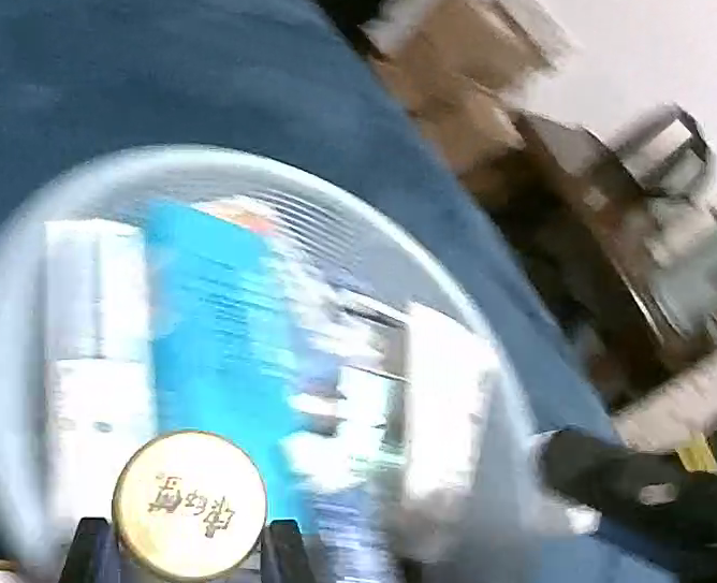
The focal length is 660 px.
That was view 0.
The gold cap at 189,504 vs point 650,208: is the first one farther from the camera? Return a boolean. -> False
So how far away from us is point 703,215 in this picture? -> 1264 mm.
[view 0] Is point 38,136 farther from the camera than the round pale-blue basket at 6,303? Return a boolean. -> True
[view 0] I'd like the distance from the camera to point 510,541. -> 290 mm.
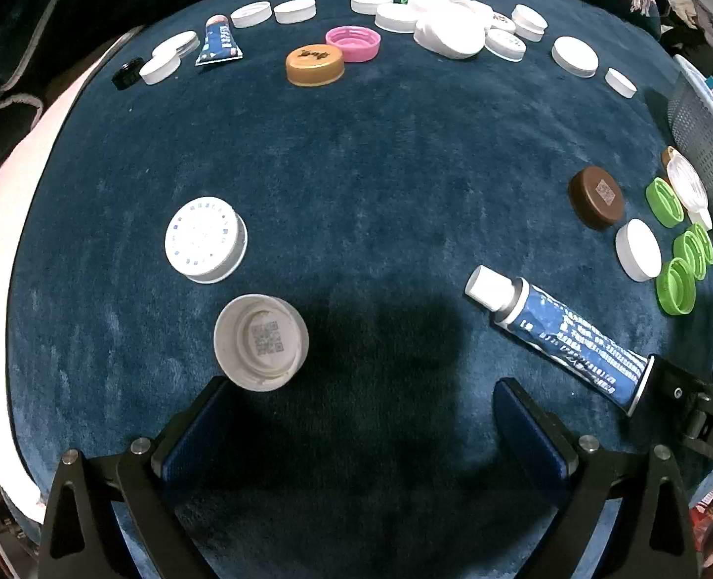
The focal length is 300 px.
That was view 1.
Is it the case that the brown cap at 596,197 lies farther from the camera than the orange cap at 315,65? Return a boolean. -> False
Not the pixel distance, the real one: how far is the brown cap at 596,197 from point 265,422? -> 181 mm.
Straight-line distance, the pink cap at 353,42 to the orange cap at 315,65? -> 46 mm.
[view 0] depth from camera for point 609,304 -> 1310 mm.
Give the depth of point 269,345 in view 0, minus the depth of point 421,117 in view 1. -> 102 mm.
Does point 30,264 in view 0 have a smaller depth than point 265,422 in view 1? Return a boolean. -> False
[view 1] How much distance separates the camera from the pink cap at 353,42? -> 149 mm.
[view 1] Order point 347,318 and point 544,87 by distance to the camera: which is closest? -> Point 347,318.
